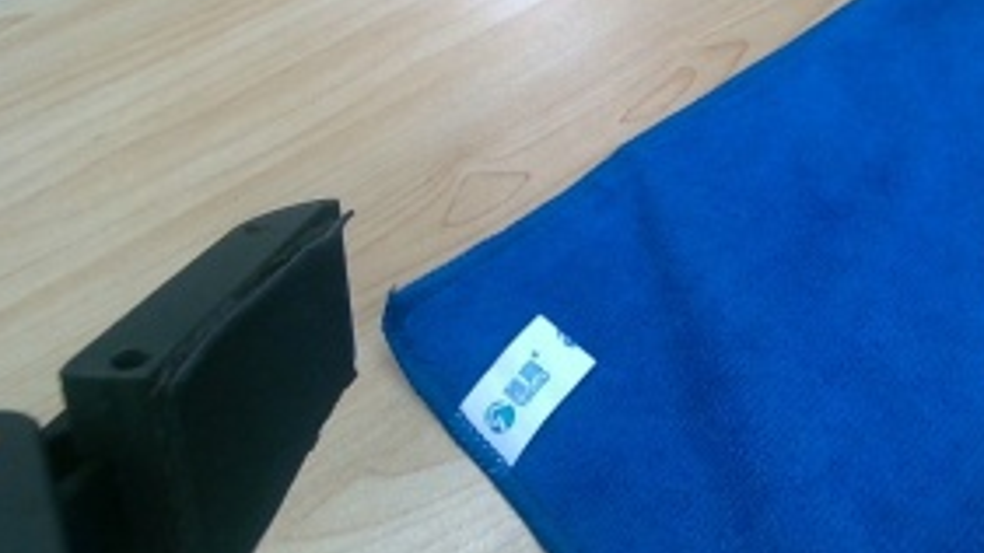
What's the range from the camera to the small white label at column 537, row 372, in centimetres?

Approx. 20.2cm

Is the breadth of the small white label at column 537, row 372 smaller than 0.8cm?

No

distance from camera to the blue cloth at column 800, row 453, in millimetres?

Approx. 192mm

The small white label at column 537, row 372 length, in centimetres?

Approx. 3.3cm

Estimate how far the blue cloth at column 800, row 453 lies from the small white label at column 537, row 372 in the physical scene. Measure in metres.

Approx. 0.070m

